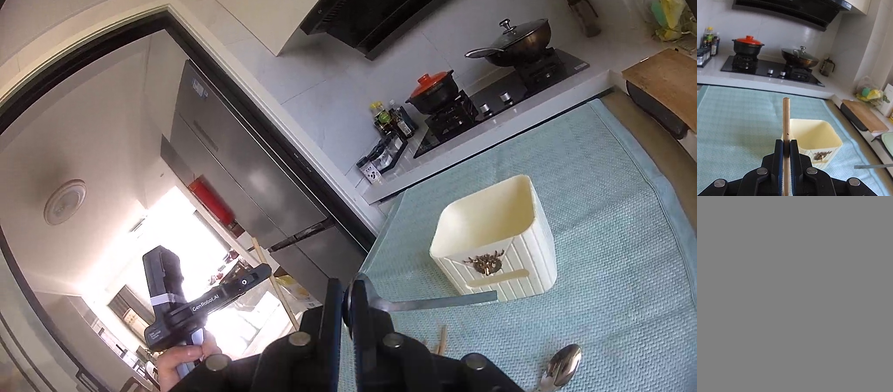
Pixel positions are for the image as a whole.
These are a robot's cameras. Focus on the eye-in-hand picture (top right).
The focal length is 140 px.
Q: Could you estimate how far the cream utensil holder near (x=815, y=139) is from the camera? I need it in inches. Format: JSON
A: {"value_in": 17.9}
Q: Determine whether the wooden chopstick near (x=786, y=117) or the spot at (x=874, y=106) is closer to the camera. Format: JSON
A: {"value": "wooden chopstick near (x=786, y=117)"}
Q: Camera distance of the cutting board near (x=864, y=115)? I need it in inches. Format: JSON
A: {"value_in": 29.4}
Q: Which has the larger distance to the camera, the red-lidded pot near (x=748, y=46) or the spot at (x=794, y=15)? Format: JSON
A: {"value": "spot at (x=794, y=15)"}
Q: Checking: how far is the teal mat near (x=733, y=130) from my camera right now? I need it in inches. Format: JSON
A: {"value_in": 17.9}
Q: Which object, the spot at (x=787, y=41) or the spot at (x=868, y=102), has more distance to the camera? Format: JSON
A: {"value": "spot at (x=787, y=41)"}
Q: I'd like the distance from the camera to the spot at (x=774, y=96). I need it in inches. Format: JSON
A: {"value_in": 30.3}
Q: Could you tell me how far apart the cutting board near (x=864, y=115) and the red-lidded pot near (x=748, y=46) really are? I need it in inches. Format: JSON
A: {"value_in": 33.9}
